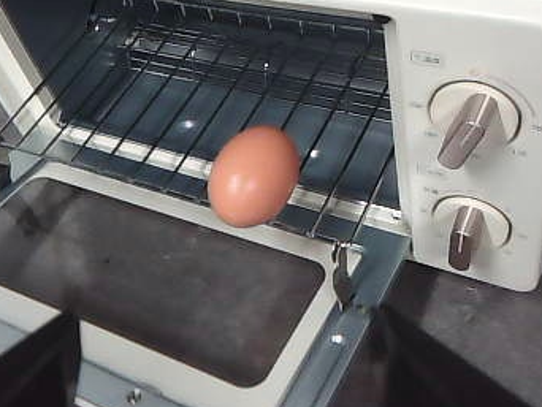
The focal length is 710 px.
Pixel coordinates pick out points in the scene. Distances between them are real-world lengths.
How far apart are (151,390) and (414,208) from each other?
0.159 meters

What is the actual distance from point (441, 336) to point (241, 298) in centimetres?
11.9

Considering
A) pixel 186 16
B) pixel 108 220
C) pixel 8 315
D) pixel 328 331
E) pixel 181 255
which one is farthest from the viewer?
pixel 186 16

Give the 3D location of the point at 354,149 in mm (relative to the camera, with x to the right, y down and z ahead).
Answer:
(46, -30, 401)

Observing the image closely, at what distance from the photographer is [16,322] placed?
1.249 ft

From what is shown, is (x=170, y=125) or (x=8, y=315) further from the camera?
(x=170, y=125)

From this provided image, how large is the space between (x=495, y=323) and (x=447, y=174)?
0.376 ft

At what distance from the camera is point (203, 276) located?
0.462 meters

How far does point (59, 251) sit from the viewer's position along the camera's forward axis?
1.629 ft

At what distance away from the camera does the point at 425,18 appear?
0.893 feet

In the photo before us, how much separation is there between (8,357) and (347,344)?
0.851ft

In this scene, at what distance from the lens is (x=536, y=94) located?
0.277 m

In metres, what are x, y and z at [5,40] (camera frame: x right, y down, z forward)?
(-0.169, -0.104, 0.440)

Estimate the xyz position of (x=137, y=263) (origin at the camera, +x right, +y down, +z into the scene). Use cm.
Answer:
(-9.0, 4.1, 47.8)

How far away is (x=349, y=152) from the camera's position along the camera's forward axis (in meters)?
0.426

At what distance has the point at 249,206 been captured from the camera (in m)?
0.352

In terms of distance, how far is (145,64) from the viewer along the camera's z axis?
55.5 centimetres

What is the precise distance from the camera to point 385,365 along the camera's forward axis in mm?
112

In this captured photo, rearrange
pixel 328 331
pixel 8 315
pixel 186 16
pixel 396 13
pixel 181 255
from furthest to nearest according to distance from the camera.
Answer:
pixel 186 16
pixel 181 255
pixel 8 315
pixel 328 331
pixel 396 13

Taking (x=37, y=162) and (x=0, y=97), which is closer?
(x=0, y=97)

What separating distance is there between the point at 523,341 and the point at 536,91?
172 mm

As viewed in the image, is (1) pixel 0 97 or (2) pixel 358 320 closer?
(2) pixel 358 320

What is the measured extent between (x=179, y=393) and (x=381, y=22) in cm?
19.2
